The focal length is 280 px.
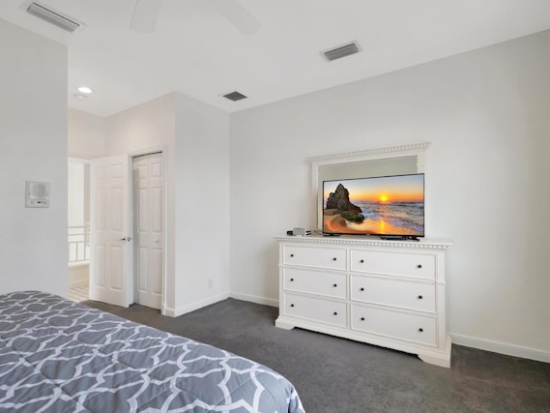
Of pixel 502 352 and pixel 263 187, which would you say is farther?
pixel 263 187

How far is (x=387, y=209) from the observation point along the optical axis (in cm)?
278

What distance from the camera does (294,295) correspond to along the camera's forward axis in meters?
3.01

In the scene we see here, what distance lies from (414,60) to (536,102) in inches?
42.7

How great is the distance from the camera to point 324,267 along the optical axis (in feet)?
9.28

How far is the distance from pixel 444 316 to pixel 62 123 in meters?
3.62

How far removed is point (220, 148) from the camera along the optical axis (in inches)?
160

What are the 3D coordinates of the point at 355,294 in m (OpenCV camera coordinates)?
(0.76, 0.83, 2.64)

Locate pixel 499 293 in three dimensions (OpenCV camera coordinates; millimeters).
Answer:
(1960, 759, 2402)

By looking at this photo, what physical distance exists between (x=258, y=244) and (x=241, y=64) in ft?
7.28

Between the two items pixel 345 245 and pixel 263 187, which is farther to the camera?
pixel 263 187

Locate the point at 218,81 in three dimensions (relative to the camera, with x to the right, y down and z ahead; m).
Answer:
(-0.63, -1.42, 3.22)

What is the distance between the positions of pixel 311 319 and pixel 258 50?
267 centimetres

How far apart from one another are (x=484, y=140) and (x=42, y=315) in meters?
3.46

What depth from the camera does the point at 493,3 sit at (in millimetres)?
1974

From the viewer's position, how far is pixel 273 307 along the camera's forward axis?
3721 mm

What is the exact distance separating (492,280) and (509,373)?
723 millimetres

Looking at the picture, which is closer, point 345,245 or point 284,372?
point 284,372

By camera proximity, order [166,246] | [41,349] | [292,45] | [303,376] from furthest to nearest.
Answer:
[166,246] > [292,45] > [303,376] > [41,349]

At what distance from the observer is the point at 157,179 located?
3764 mm

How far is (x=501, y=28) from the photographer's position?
2240mm

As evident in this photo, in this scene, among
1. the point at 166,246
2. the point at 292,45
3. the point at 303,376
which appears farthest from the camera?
the point at 166,246

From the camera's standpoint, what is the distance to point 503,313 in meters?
2.38
